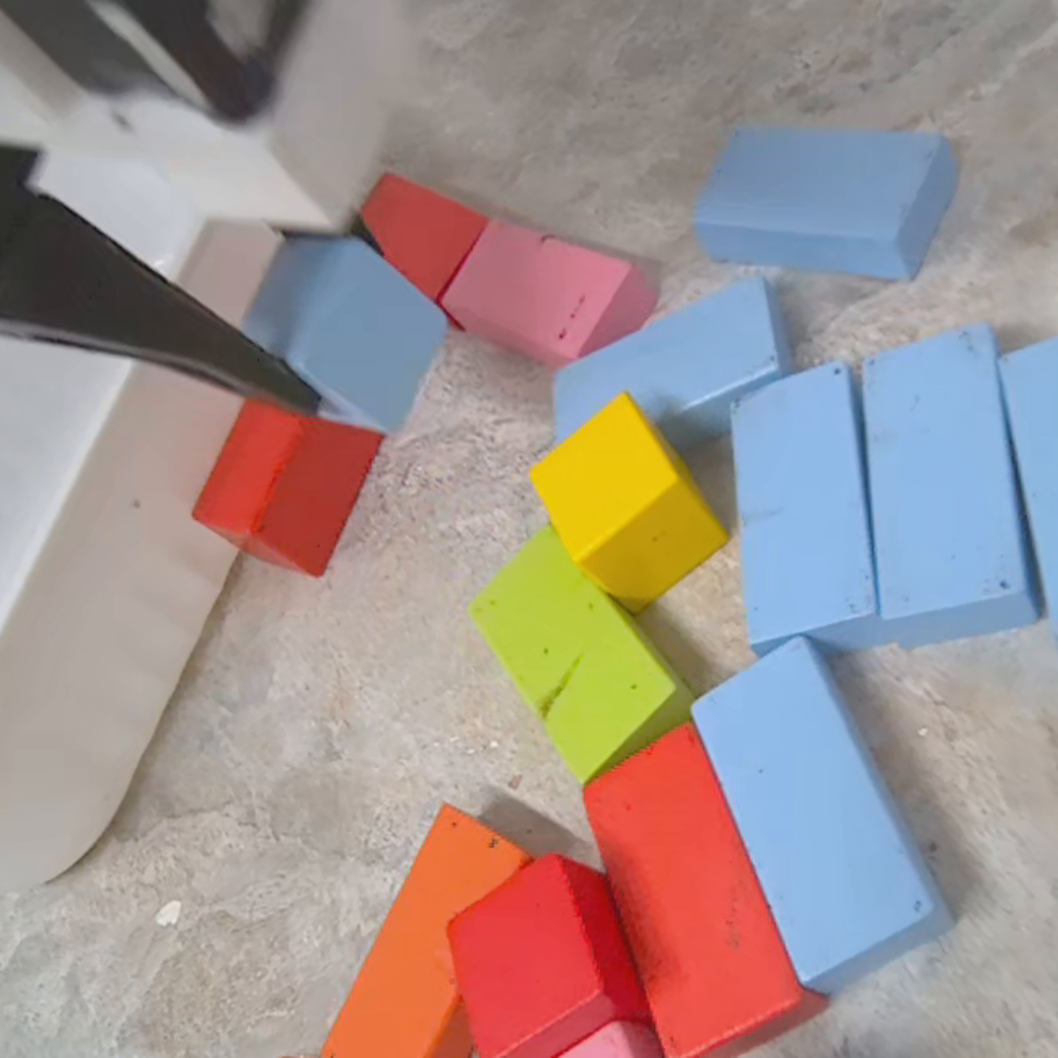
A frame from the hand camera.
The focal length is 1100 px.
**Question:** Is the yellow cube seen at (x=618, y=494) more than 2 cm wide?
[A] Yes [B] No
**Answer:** A

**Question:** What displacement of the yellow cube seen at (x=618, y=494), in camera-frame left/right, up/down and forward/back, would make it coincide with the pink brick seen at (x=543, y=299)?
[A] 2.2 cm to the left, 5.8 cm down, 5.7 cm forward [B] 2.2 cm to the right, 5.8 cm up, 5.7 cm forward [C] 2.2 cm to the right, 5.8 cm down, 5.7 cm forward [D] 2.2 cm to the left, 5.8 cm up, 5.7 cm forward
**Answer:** D

